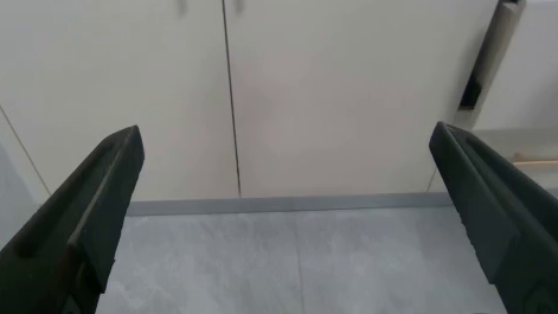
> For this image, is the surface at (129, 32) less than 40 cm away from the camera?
no
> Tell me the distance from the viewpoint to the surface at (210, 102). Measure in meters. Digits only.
0.67
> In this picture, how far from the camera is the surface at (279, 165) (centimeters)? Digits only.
79
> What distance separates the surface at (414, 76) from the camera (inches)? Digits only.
26
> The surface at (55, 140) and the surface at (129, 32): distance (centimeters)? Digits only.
27
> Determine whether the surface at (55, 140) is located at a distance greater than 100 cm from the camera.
no
